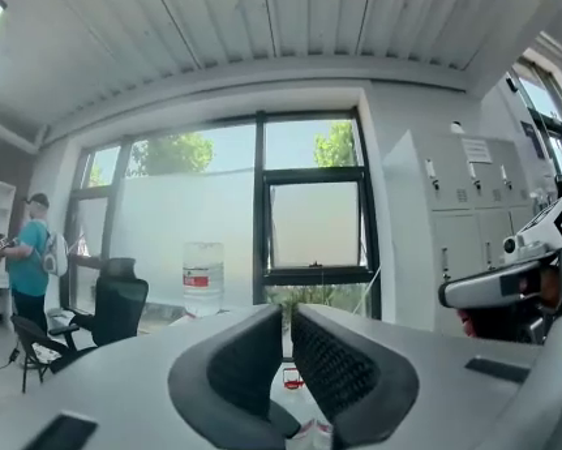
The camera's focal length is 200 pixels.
**Measure the spot at pixel [120, 270] to the spot at pixel [314, 239], straight line. Use metres. Digits only.**
1.74

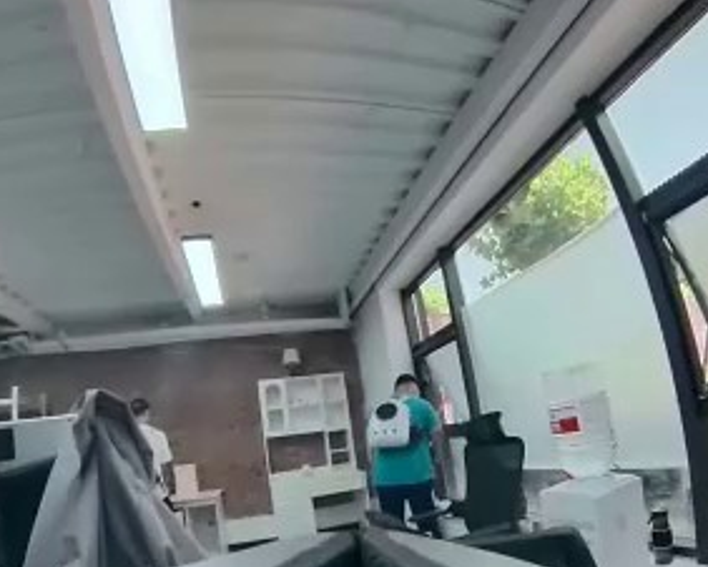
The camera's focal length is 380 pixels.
**Measure the spot at pixel [21, 181] to the spot at pixel [503, 194], straight line. Use metres. Digits only.**
3.55

